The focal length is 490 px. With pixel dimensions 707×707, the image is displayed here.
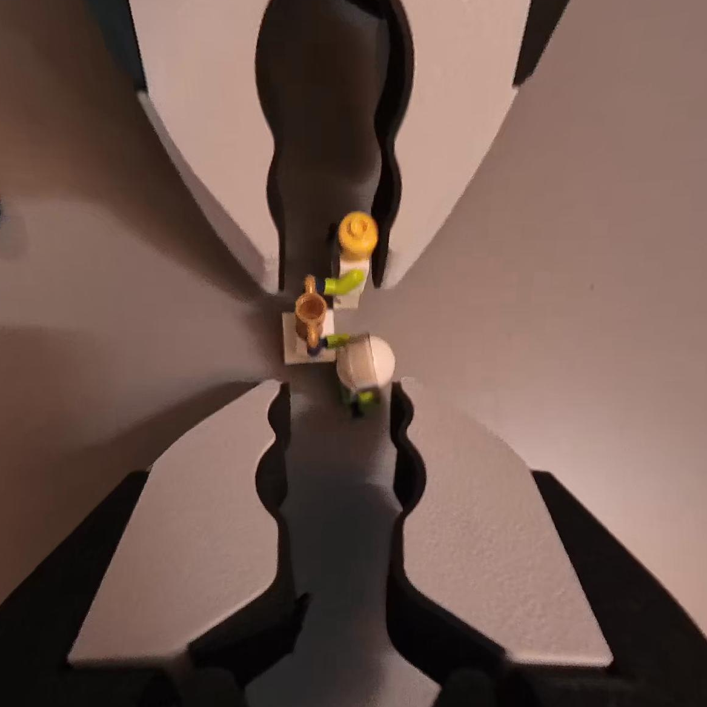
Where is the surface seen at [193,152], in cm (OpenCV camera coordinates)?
(-3.4, -4.1, 10.8)

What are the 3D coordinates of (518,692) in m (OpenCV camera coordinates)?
(0.021, 0.044, 0.058)

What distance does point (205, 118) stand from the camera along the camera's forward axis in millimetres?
104

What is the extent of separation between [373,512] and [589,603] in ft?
0.290

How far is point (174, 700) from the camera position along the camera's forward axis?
0.192 ft

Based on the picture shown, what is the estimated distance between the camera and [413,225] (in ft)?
0.407

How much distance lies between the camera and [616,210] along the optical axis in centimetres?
17.7

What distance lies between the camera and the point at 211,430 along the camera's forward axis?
0.103 meters

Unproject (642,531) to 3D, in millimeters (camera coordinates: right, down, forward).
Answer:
(95, 60, 156)

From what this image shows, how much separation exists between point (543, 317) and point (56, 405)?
158mm

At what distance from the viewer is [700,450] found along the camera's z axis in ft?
0.535

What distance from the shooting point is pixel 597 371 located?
0.165 metres

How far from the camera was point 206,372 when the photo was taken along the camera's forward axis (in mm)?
153

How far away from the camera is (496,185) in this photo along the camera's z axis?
0.573ft
